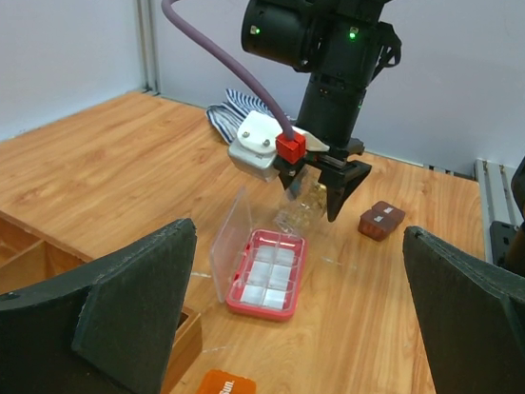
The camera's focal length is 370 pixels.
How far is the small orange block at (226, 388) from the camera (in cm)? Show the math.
Actual span ≈ 4.0 cm
Edge pixels: (199, 388), (255, 388)
Span in the image = 255 − 199 = 56 px
Depth = focal length × actual span / span in the image = 370 × 4.0 / 56 = 26.4 cm
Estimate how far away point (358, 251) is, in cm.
44.4
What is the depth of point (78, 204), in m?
0.460
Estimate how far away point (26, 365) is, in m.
0.061
